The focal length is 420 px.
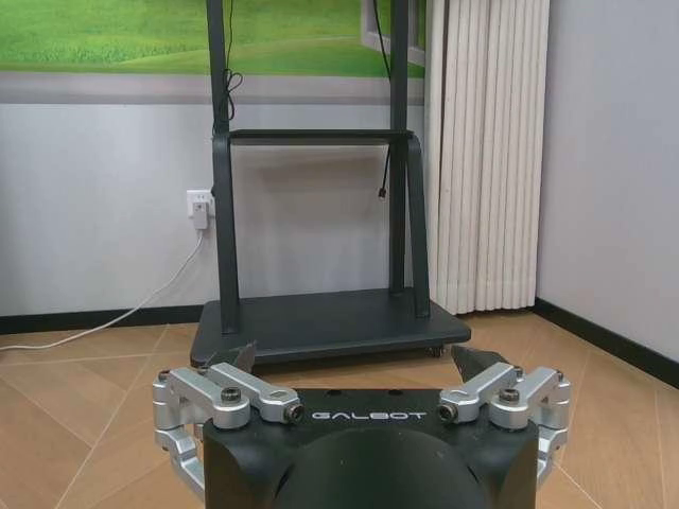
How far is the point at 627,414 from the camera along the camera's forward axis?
848 mm

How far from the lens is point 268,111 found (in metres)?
1.30

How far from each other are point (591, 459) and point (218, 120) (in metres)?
1.14

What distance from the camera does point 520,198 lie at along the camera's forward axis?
1.32m

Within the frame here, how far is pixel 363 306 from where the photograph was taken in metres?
1.25

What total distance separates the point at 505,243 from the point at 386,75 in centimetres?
66.3

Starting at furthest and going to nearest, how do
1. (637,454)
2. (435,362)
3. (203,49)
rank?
(203,49), (435,362), (637,454)

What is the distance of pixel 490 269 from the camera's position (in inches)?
53.21

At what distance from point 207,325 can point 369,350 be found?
17.54 inches

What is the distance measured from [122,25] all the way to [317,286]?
0.98 m

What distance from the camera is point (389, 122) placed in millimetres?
1259

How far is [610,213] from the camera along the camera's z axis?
1.10 meters

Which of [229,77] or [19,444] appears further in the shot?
[229,77]

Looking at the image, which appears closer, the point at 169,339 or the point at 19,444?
the point at 19,444

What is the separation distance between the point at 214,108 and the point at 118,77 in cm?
33.3

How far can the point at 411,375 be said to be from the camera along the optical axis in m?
1.01

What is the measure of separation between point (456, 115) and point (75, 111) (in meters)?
1.12

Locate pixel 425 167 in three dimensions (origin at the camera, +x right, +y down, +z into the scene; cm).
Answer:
(28.6, -28.3, 129.0)

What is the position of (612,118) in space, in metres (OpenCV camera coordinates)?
(0.730, -0.367, 1.078)

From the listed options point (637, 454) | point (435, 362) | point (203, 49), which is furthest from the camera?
point (203, 49)

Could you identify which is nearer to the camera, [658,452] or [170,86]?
[658,452]

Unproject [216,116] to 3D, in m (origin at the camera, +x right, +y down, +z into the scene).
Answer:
(-0.322, -0.392, 1.142)

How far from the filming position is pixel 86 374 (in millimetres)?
1040
